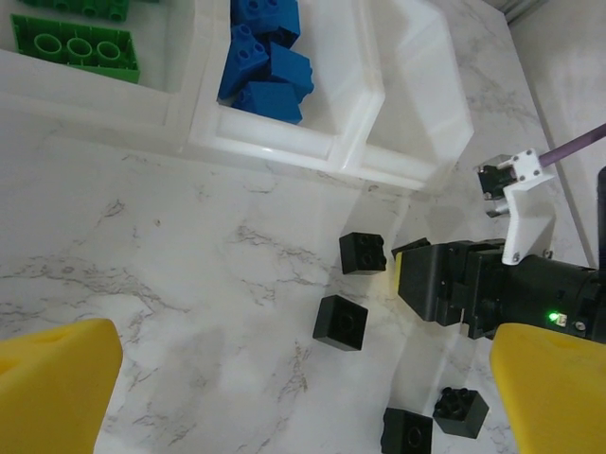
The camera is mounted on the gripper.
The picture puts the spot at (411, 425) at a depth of twenty-seven centimetres.
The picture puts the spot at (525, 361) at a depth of eight centimetres.
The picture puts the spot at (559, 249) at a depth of fifty-two centimetres.
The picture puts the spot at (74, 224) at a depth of twenty-two centimetres.
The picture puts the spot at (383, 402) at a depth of twenty-nine centimetres.
